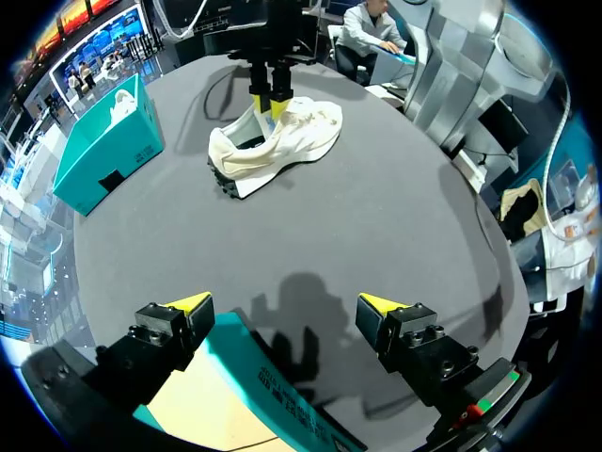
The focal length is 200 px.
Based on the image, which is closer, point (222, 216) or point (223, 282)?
point (223, 282)

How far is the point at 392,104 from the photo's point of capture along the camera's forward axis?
821 millimetres

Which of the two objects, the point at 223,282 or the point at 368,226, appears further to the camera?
the point at 368,226

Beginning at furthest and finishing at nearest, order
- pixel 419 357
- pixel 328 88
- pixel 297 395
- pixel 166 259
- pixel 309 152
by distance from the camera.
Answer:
1. pixel 328 88
2. pixel 309 152
3. pixel 166 259
4. pixel 297 395
5. pixel 419 357

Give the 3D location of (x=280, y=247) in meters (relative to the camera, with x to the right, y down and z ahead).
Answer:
(-0.022, 0.033, 0.303)

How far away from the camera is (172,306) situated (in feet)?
0.236

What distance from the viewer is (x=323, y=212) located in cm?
32.8

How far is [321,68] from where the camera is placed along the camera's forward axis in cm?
54.4

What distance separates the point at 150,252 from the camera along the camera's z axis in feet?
0.946

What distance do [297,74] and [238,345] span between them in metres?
0.707

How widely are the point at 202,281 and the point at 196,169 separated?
0.220m

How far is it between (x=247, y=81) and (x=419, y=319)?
2.236 feet

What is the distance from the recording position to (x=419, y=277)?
0.944ft

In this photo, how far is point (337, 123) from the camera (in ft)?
1.155

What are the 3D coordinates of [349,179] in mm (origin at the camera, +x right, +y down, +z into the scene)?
(102, -86, 355)

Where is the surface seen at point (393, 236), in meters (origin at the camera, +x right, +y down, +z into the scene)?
(0.171, 0.020, 0.315)

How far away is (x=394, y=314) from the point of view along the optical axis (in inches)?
2.85

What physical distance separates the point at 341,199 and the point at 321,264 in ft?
0.394

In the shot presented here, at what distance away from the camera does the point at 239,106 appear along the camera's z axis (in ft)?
1.432

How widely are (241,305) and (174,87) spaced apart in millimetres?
780

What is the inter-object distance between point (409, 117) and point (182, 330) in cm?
102.7

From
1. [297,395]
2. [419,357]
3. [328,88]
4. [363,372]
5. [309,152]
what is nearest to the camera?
[419,357]

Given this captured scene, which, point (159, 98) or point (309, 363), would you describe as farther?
point (159, 98)
